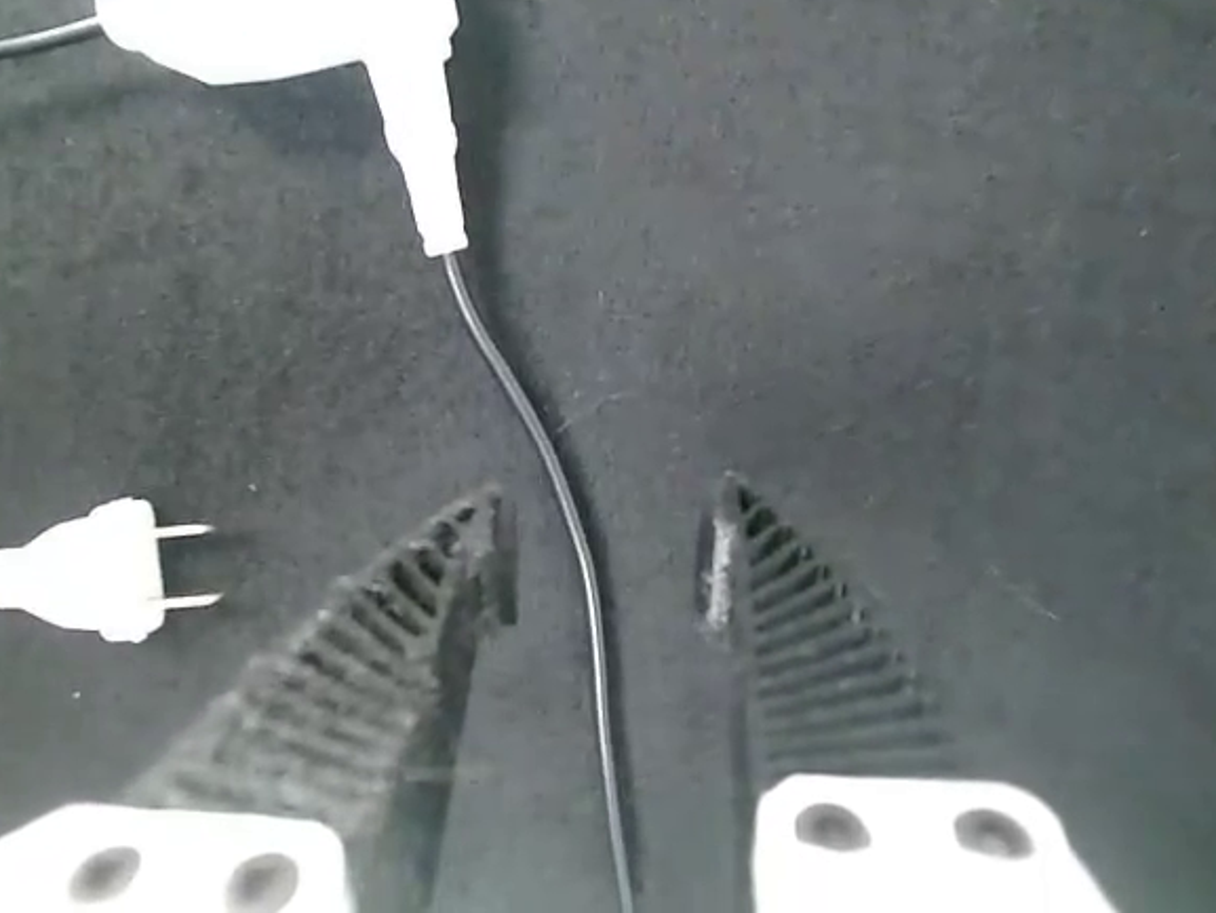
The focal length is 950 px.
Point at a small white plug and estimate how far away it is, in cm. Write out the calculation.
Position in the image: (87, 576)
Edges: (61, 523), (96, 631)
Size in pixels = √((96 - 61)² + (631 - 523)²) = 114 px
Real size ≈ 2.1 cm
Depth = focal length · real size / size in pixels = 950 · 2.1 / 114 = 17.5 cm
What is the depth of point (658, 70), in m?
0.17
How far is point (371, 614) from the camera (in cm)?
10.3
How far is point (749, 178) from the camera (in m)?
0.17
